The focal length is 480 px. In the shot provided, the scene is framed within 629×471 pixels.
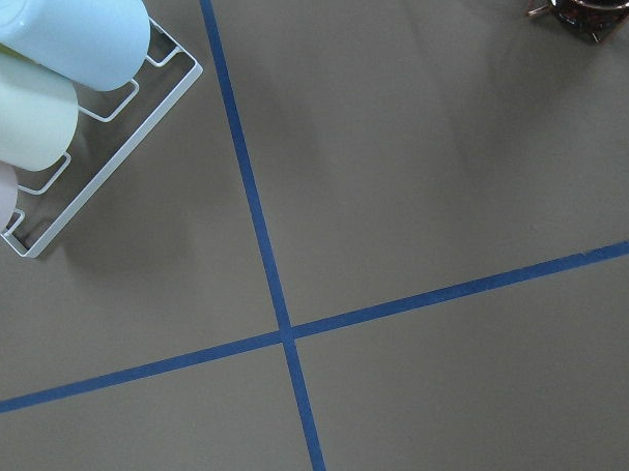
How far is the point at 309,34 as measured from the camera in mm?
407

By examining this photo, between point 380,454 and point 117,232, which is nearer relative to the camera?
point 380,454

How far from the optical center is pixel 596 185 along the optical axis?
0.36 m

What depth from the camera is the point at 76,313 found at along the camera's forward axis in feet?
1.35

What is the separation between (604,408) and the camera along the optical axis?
0.34 metres

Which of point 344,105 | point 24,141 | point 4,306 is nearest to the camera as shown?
point 24,141

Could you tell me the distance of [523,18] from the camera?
15.06 inches

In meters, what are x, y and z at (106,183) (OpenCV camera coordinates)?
(-0.182, -0.045, 0.421)

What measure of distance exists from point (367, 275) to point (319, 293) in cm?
4.0

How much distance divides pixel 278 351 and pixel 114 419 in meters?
0.15

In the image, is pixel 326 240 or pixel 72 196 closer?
pixel 326 240

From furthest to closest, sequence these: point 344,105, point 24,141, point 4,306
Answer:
point 4,306
point 344,105
point 24,141

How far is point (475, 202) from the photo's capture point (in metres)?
0.37

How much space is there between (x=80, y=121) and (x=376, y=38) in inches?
10.54

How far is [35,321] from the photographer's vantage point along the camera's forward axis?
16.43 inches

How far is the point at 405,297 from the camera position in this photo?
37.4 centimetres

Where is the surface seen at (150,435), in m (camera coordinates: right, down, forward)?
(-0.134, 0.164, 0.392)

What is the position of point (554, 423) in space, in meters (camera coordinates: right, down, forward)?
(0.175, 0.138, 0.349)

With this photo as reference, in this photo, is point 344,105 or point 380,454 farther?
point 344,105

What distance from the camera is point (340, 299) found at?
381 mm

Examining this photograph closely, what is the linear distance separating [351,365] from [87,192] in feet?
0.88

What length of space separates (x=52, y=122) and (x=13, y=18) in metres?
0.07

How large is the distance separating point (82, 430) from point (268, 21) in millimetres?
380
